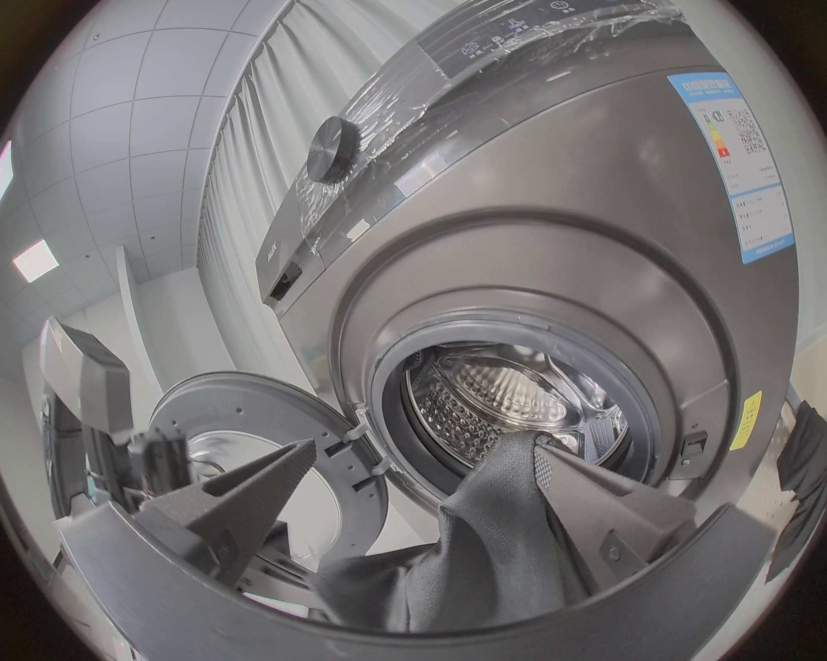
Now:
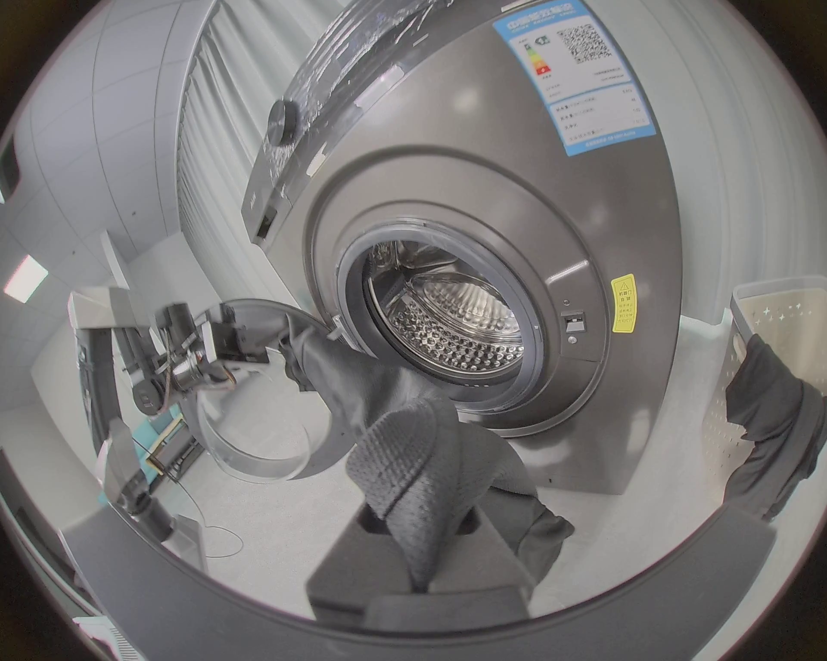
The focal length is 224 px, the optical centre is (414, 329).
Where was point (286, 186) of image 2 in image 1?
[321, 240]
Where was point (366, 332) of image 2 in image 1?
[397, 431]
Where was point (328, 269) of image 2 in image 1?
[363, 356]
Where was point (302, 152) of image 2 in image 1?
[356, 194]
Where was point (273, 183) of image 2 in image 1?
[303, 233]
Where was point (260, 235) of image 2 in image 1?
[274, 295]
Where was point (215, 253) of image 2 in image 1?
[226, 296]
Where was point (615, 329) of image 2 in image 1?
[732, 447]
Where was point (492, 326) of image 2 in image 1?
[532, 417]
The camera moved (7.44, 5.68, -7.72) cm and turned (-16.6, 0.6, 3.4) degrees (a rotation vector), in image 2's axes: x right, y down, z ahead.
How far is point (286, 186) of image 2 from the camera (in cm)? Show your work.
Match in image 1: (321, 240)
Lens distortion: too large to triangulate
Depth: about 25.5 cm
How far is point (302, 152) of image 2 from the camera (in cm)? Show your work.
Match in image 1: (356, 194)
Lens distortion: too large to triangulate
Depth: about 20.5 cm
